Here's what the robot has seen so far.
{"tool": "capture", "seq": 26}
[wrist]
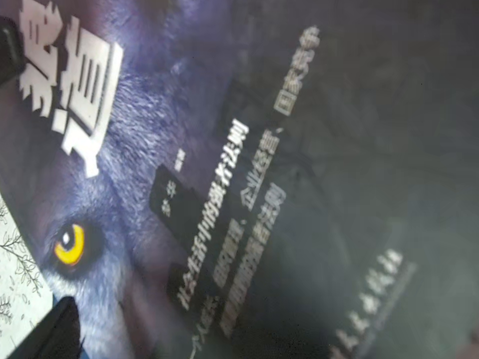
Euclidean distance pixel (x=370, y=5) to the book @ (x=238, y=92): 3.4 cm
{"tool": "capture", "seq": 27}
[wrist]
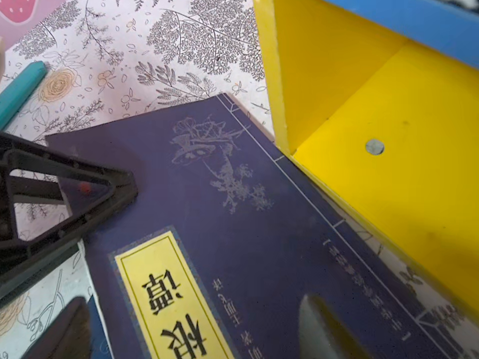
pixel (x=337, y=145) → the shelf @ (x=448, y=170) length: 5.6 cm
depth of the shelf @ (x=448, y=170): 19.7 cm
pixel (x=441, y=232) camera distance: 18.5 cm
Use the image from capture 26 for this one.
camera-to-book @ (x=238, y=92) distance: 8.4 cm
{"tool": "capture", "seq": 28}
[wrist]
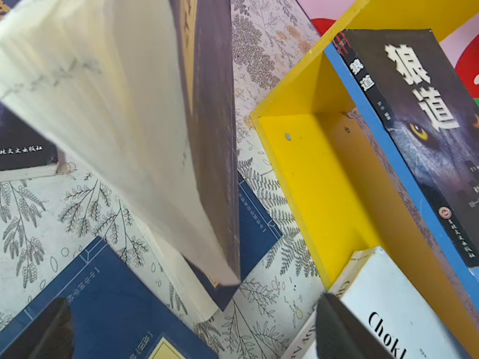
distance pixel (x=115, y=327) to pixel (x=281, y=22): 52.7 cm
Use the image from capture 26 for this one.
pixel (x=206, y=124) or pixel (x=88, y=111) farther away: pixel (x=88, y=111)
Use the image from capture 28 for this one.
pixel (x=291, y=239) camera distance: 39.8 cm
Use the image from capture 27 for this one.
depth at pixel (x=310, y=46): 15.4 cm
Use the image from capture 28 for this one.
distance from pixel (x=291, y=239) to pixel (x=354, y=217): 10.2 cm
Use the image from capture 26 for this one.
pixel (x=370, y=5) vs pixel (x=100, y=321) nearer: pixel (x=370, y=5)
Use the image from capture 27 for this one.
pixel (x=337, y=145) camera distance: 21.4 cm
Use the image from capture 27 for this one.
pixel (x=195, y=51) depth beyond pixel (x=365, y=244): 9.2 cm
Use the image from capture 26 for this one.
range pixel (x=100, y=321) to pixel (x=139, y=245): 4.6 cm
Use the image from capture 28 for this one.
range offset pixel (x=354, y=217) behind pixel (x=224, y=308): 13.1 cm
